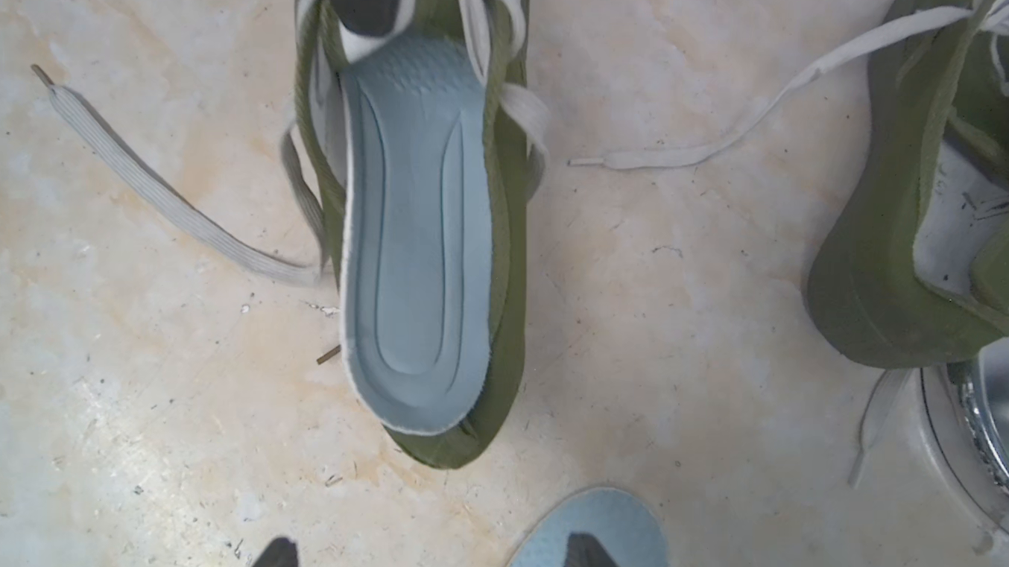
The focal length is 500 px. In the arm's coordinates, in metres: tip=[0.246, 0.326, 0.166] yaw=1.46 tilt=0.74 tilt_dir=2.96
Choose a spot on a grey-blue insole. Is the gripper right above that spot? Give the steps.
Grey-blue insole: at (421, 212)
Spot straight below the gripper: (419, 460)
Gap right in the image ≈ -0.003 m
Gap up in the image ≈ 0.086 m
Image right, in the arm's axes = (cos(yaw), sin(yaw)) = (cos(1.46), sin(1.46)) = (0.111, 0.994)
Image up, in the arm's axes = (-sin(yaw), cos(yaw)) = (-0.994, 0.111)
Move = gap right * image right + gap up * image up = -0.003 * (0.111, 0.994) + 0.086 * (-0.994, 0.111) = (-0.086, 0.007) m
Target = tip + move = (0.246, 0.326) + (-0.086, 0.007) = (0.160, 0.333) m
Distance to move = sqrt((-0.086)^2 + 0.007^2) = 0.086 m
Lined up (within 0.02 m)? 0.086 >= 0.02, so no
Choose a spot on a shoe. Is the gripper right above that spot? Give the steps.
Shoe: at (421, 116)
Spot straight below the gripper: (419, 460)
Gap right in the image ≈ -0.004 m
Gap up in the image ≈ 0.115 m
Image right, in the arm's axes = (cos(yaw), sin(yaw)) = (cos(1.46), sin(1.46)) = (0.111, 0.994)
Image up, in the arm's axes = (-sin(yaw), cos(yaw)) = (-0.994, 0.111)
Move = gap right * image right + gap up * image up = -0.004 * (0.111, 0.994) + 0.115 * (-0.994, 0.111) = (-0.115, 0.009) m
Target = tip + move = (0.246, 0.326) + (-0.115, 0.009) = (0.131, 0.335) m
Distance to move = sqrt((-0.115)^2 + 0.009^2) = 0.115 m
Lined up (within 0.02 m)? 0.115 >= 0.02, so no
